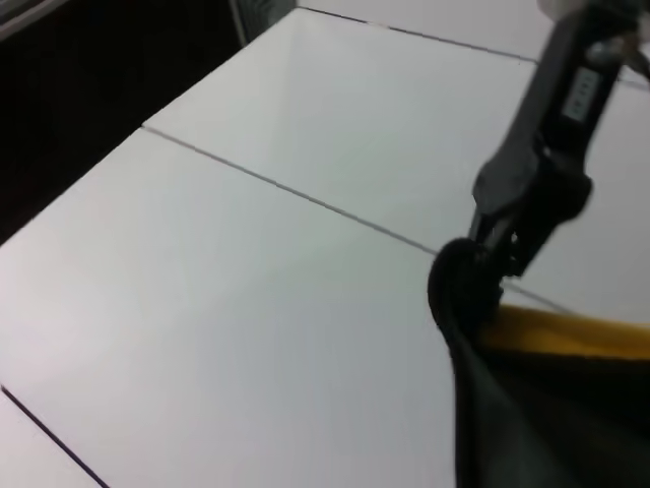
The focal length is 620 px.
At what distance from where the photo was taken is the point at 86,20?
6.797ft

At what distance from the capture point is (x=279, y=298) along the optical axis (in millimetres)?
665

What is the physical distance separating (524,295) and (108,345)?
0.437 m

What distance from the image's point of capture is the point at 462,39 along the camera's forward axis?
2.808ft

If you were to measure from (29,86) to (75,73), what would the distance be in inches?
6.33

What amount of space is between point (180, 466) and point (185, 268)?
0.743 ft

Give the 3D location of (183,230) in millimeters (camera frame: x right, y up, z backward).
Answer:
(-164, 21, -753)

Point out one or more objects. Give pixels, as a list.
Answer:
- towel [529,416]

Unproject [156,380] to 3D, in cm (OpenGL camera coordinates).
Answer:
(-16.5, -13.7, -63.5)

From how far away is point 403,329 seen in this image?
612mm

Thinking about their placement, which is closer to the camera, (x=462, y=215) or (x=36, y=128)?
(x=462, y=215)

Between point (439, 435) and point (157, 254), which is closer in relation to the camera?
point (439, 435)

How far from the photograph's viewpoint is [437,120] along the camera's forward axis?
782mm

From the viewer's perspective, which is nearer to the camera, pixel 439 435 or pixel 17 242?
pixel 439 435

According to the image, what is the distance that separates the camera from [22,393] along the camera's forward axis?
65.8 cm

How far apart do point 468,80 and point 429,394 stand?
1.449 ft

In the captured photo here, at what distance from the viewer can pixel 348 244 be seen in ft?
2.261

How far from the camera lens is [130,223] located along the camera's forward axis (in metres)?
0.777
